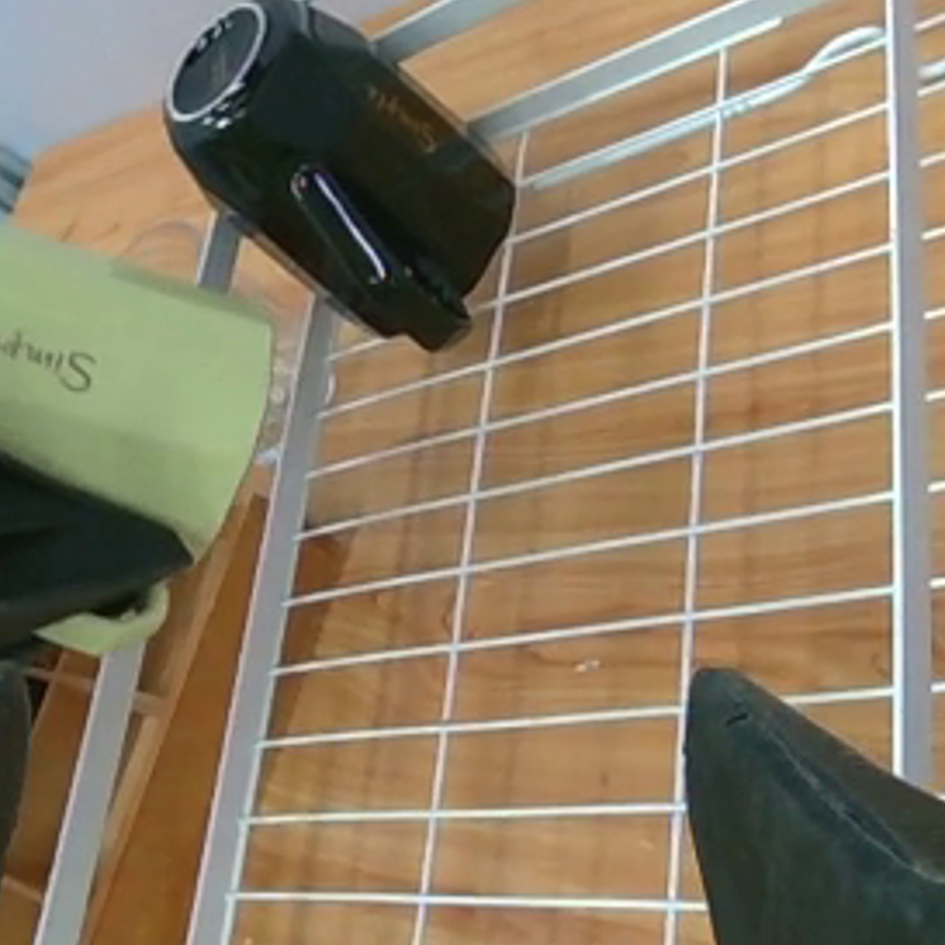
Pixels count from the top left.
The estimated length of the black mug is 12.3cm.
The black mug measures 7.5cm across.
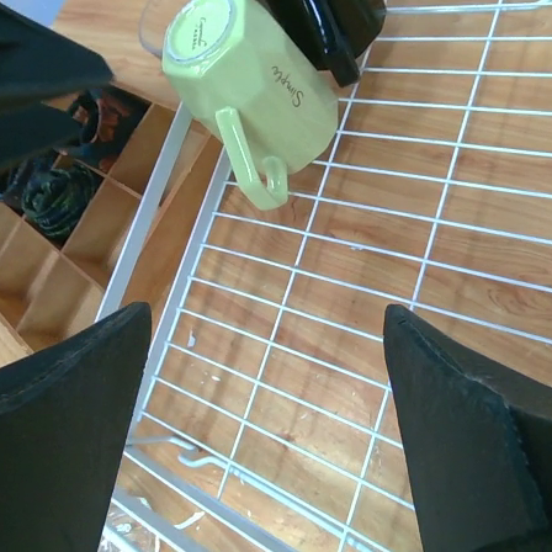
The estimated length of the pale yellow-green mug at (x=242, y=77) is 12.7cm.
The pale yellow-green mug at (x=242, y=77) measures 7.4cm across.
